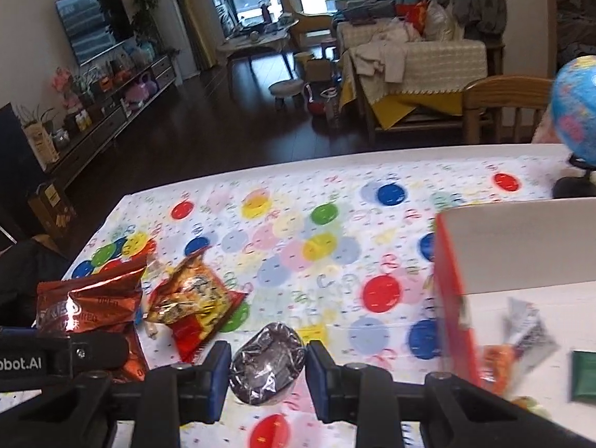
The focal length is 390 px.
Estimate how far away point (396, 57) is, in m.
1.665
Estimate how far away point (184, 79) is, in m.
4.367
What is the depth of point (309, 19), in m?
3.855
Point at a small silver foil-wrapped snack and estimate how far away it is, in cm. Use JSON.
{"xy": [264, 365], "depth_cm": 12.4}
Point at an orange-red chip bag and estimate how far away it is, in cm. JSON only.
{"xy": [194, 300], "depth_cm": 37.1}
